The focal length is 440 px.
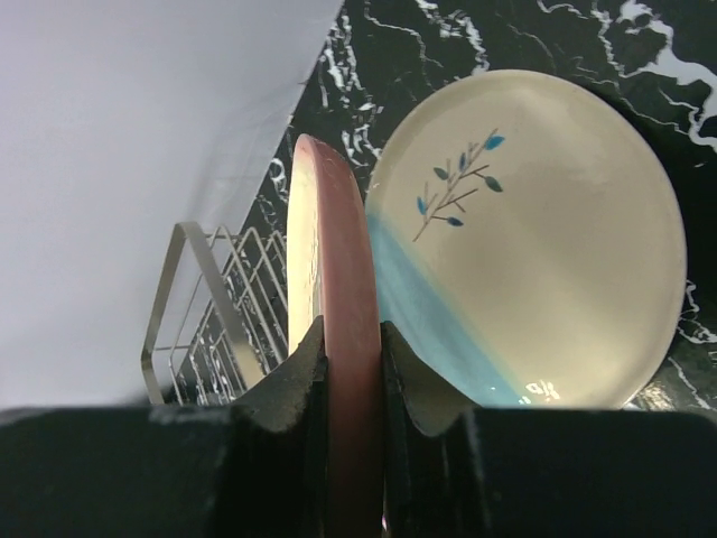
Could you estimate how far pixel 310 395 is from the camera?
84mm

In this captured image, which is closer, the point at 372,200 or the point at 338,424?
the point at 338,424

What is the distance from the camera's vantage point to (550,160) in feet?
0.722

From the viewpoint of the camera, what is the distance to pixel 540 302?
9.47 inches

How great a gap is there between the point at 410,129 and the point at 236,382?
1.502 ft

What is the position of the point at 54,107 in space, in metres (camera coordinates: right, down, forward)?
(-0.213, -0.115, 0.300)

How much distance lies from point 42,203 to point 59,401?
1.533ft

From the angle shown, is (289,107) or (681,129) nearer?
(681,129)

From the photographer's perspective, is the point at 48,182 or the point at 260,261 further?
the point at 260,261

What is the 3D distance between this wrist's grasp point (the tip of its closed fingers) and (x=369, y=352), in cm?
4.6

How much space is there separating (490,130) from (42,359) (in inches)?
23.84

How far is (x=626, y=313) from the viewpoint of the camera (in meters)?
0.210

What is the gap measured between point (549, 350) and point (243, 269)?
384mm

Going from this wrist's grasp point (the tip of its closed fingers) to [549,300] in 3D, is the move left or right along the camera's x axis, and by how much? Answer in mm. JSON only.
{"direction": "right", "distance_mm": 103}

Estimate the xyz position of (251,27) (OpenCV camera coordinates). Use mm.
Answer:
(-83, -183, 323)

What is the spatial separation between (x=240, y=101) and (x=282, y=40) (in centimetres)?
6.3

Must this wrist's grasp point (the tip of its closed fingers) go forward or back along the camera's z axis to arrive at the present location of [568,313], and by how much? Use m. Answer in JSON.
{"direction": "forward", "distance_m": 0.082}

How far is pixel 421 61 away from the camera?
28.6 centimetres

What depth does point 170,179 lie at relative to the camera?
411 millimetres

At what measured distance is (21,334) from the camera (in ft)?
1.615

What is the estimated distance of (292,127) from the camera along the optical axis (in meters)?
0.415

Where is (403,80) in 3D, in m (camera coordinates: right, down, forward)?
(0.028, -0.133, 0.300)

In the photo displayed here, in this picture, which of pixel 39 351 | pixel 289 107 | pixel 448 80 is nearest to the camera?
pixel 448 80

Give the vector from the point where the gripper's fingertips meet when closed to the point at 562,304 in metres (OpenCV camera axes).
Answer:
(0.108, -0.003, 0.082)

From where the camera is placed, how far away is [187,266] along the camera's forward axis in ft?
1.747

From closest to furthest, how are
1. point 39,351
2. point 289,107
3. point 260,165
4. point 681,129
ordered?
point 681,129, point 289,107, point 260,165, point 39,351

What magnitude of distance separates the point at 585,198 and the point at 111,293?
50.8cm
